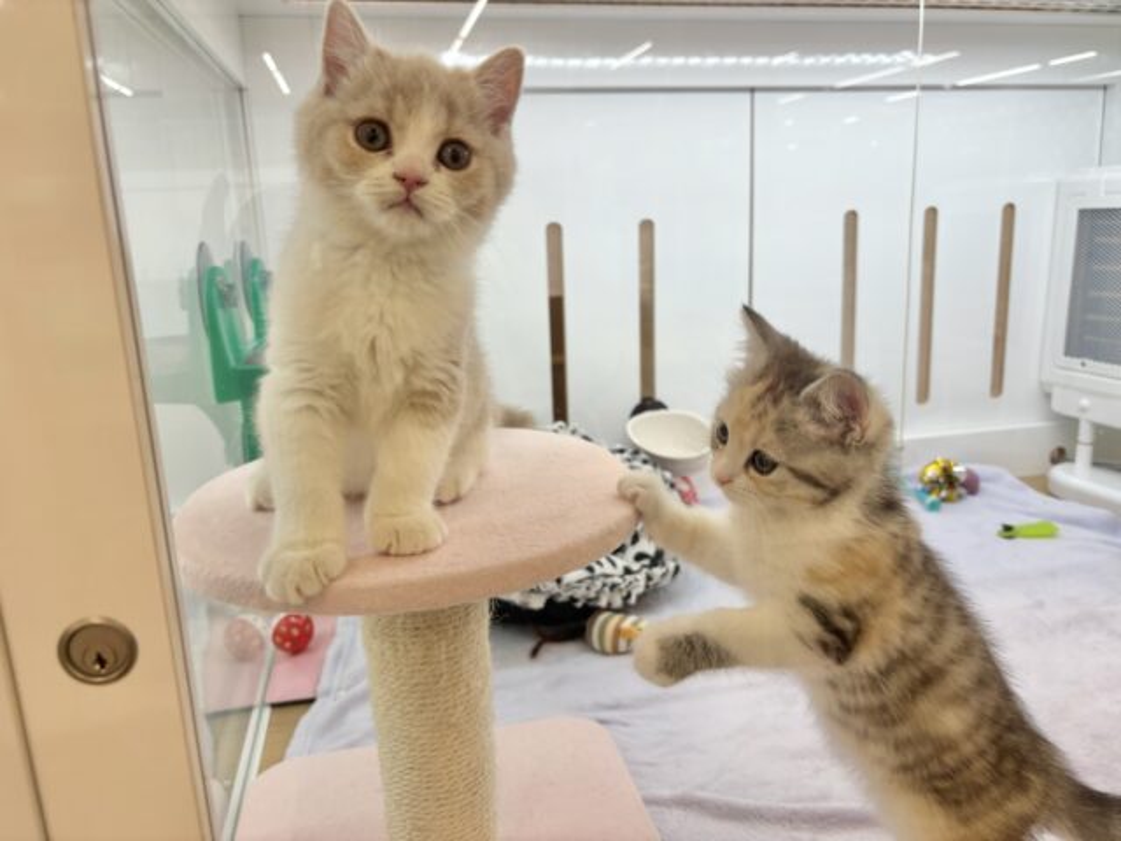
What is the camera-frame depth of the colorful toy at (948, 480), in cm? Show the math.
Edges: (917, 480), (979, 480)
Actual size across the view ≈ 9.0 cm
Size in the image = 979 − 917 = 62 px
Focal length ≈ 840 px
Depth = focal length × actual size ÷ size in the image = 840 × 9.0 ÷ 62 = 121.9 cm
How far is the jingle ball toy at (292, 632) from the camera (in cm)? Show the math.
Edges: (271, 634), (314, 634)
Actual size across the view ≈ 4.4 cm
Size in the image = 314 − 271 = 43 px
Depth = focal length × actual size ÷ size in the image = 840 × 4.4 ÷ 43 = 86.0 cm
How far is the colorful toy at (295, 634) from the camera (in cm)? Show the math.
Edges: (271, 634), (314, 634)
Actual size across the view ≈ 4.4 cm
Size in the image = 314 − 271 = 43 px
Depth = focal length × actual size ÷ size in the image = 840 × 4.4 ÷ 43 = 86.0 cm
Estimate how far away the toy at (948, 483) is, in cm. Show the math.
Edges: (917, 480), (978, 480)
Actual size across the view ≈ 8.8 cm
Size in the image = 978 − 917 = 61 px
Depth = focal length × actual size ÷ size in the image = 840 × 8.8 ÷ 61 = 121.2 cm
